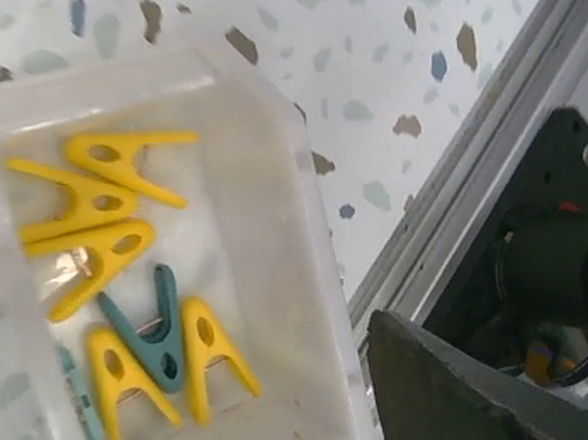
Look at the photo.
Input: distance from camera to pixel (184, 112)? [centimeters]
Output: It's about 29 centimeters away.
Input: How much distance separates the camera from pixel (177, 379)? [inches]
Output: About 12 inches from the camera.
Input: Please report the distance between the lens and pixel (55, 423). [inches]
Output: Approximately 8 inches.
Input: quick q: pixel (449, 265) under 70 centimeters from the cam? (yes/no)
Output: Yes
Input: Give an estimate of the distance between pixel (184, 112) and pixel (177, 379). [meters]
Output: I get 0.12 meters.
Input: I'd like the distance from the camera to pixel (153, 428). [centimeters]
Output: Around 30 centimeters.
